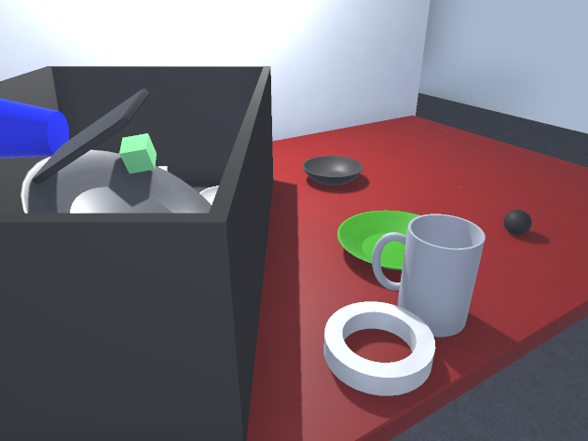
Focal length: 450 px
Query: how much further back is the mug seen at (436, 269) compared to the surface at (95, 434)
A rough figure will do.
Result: 10 cm
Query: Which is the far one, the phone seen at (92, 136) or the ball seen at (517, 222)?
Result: the ball
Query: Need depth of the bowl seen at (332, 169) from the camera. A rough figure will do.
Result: 93 cm
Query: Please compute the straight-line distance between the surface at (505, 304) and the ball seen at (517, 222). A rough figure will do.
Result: 18 cm
